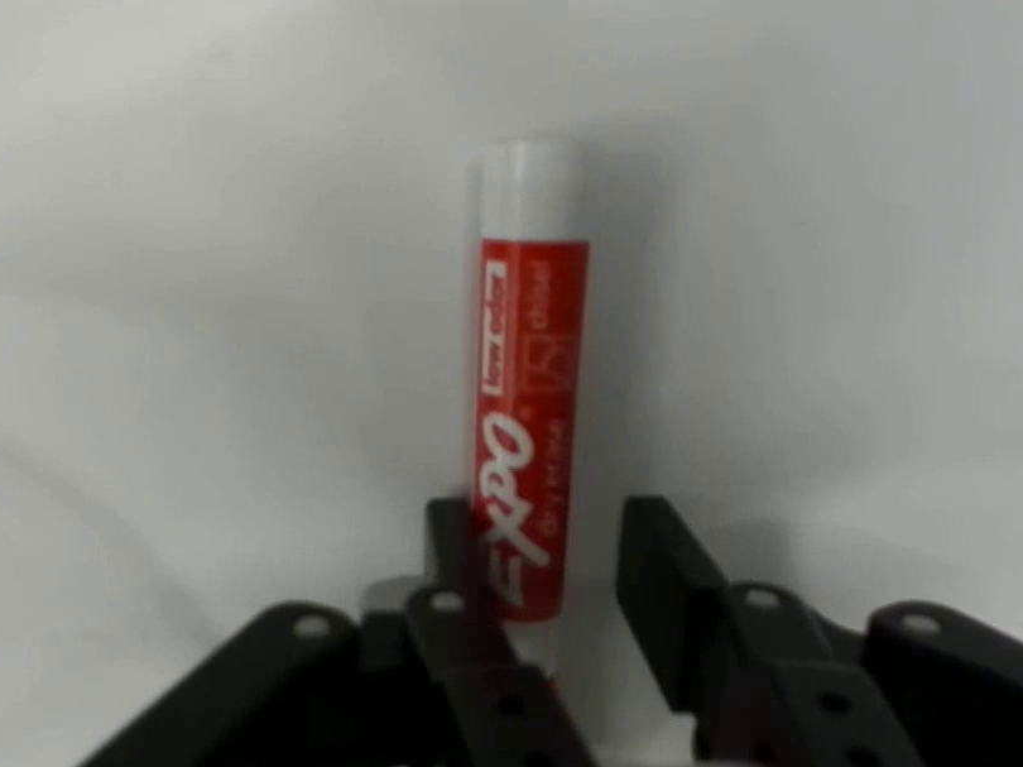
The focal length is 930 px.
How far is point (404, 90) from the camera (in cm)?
15.7
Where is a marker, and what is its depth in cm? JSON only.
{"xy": [532, 378], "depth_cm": 14.5}
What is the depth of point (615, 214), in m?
0.162
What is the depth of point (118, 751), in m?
0.097
